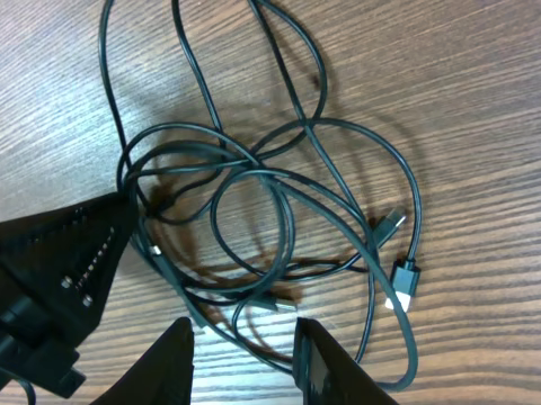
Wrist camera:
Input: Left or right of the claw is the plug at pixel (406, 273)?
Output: Right
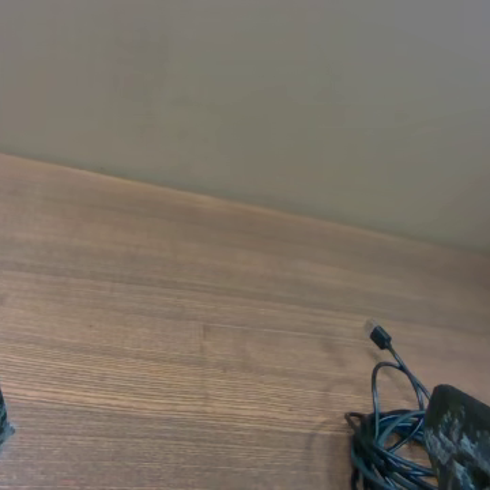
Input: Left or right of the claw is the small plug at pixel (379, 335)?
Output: Right
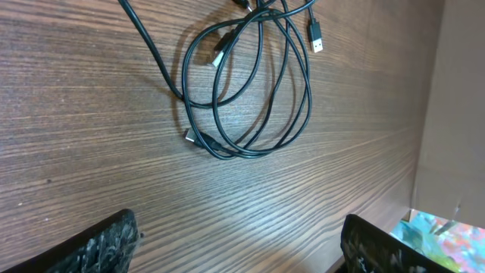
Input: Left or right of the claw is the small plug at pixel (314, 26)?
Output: Right
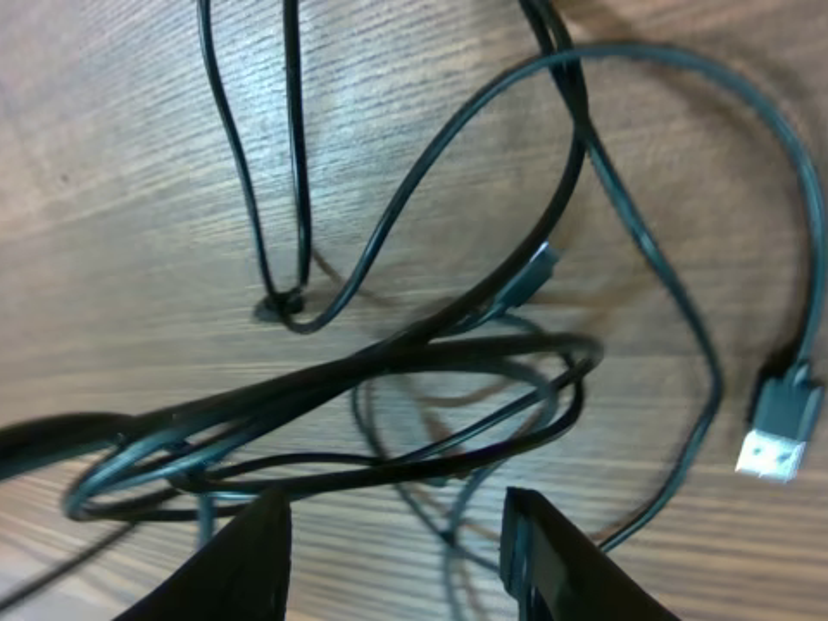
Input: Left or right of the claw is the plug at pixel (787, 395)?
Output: Right
